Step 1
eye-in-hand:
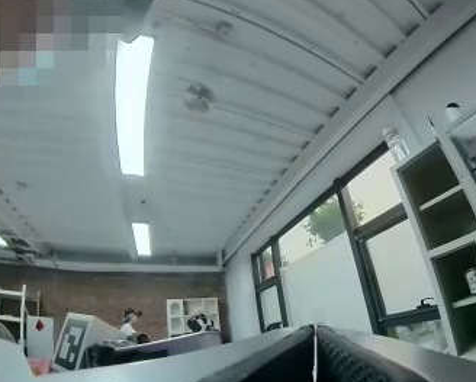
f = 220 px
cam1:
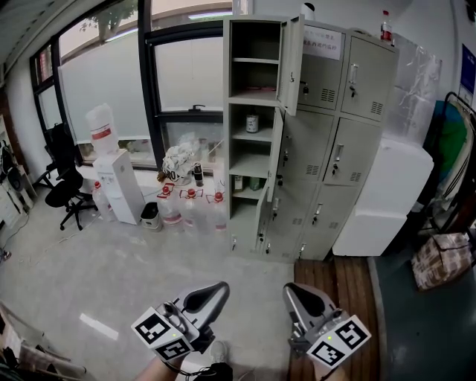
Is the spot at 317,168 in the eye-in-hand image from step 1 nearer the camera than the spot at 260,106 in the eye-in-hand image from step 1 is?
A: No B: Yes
A
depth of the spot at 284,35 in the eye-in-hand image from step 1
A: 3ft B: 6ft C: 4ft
C
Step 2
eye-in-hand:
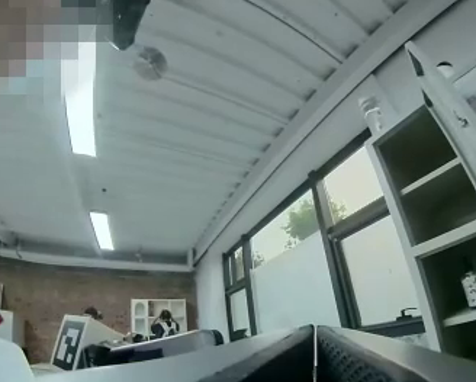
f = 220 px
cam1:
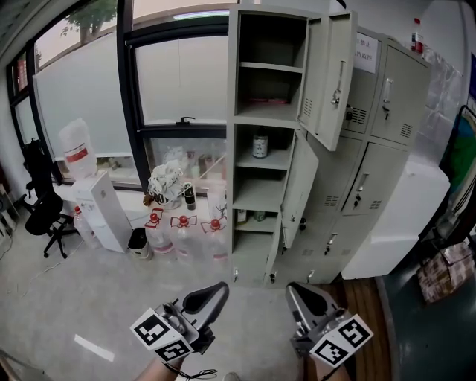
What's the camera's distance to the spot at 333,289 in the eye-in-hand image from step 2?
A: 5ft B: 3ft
A
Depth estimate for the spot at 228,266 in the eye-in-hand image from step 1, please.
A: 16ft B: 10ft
A
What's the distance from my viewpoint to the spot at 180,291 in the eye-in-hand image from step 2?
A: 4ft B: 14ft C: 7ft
B
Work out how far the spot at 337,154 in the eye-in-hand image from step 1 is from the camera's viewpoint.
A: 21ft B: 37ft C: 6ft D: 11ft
C
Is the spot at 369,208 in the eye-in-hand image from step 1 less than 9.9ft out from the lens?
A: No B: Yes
B
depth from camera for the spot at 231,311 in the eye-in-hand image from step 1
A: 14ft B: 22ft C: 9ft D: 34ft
A
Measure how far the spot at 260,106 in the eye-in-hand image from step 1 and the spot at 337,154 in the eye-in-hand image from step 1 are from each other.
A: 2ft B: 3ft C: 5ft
B
